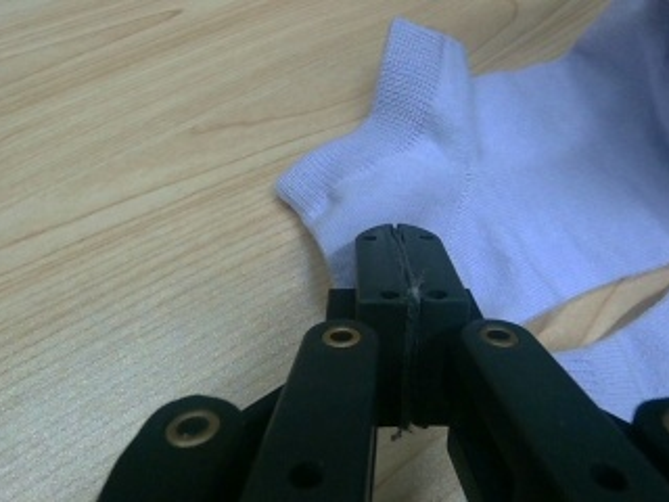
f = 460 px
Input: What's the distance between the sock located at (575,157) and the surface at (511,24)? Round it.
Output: 8 cm.
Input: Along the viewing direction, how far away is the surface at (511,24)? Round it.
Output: 17 cm.
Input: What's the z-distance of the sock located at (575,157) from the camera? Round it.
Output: 13 cm.
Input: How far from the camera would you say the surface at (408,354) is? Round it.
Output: 7 cm.
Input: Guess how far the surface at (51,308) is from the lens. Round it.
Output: 11 cm.
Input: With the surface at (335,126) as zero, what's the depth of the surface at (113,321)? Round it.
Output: -3 cm.
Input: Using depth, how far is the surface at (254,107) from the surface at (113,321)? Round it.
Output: 8 cm.
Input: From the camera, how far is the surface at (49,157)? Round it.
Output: 13 cm.
